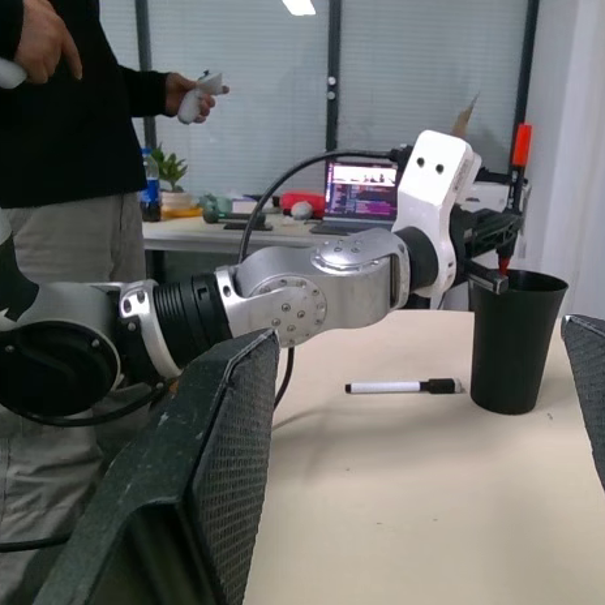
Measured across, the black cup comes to 60 mm.
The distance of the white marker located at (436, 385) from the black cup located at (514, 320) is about 106 mm.
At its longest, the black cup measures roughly 127 mm.
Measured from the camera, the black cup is 406 mm away.
